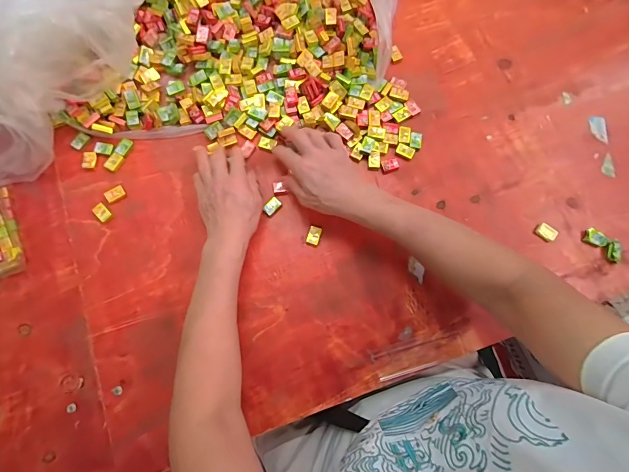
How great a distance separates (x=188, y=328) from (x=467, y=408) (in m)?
0.289

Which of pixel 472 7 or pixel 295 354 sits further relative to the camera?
pixel 472 7

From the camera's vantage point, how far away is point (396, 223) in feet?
1.277

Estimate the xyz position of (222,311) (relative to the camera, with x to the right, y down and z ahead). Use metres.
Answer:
(-0.105, 0.085, 0.377)

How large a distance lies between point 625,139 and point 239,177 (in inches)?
23.22

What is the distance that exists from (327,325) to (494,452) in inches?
8.98

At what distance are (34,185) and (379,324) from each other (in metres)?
0.527

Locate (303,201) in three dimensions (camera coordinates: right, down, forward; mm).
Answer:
(-15, -45, 436)

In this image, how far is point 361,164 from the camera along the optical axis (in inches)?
19.40

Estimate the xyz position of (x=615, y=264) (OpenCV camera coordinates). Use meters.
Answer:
(0.421, 0.039, 0.466)

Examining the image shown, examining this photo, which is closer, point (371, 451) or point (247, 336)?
point (371, 451)

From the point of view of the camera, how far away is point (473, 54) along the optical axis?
1.770 ft

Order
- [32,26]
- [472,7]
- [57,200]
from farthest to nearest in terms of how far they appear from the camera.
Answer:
[472,7], [57,200], [32,26]

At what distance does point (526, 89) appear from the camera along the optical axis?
52.8cm

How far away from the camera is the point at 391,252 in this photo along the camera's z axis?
0.458 meters

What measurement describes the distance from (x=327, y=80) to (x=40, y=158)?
0.411 metres

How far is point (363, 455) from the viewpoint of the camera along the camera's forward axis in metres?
0.306

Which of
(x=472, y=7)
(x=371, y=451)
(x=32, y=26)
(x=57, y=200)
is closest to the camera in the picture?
(x=371, y=451)

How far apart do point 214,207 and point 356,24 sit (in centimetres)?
36.5

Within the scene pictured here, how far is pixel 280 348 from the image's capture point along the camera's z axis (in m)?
0.435

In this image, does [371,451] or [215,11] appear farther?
[215,11]

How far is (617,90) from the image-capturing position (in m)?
0.528

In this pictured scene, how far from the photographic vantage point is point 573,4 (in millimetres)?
567
